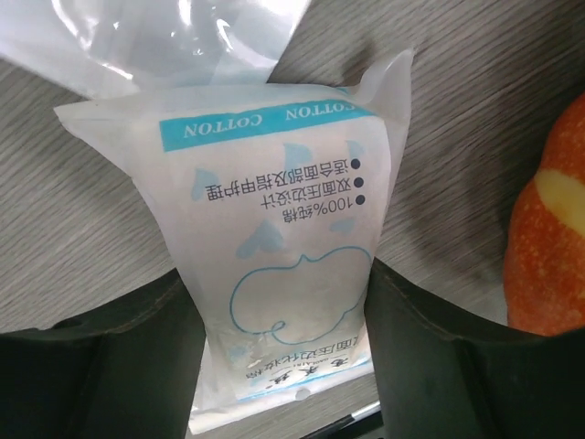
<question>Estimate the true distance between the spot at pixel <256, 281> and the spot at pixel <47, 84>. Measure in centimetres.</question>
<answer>Looks like 9.4 cm.</answer>
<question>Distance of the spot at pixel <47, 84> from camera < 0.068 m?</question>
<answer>No</answer>
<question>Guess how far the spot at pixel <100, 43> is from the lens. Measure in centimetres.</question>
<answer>The depth is 11.0 cm.</answer>
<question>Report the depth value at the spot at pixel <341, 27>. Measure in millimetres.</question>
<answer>The camera is 119 mm from the spot at pixel <341, 27>.</answer>
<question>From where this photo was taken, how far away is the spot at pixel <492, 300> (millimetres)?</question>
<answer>Close to 201 mm.</answer>
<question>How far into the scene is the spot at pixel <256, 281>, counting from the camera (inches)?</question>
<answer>Around 4.3 in.</answer>
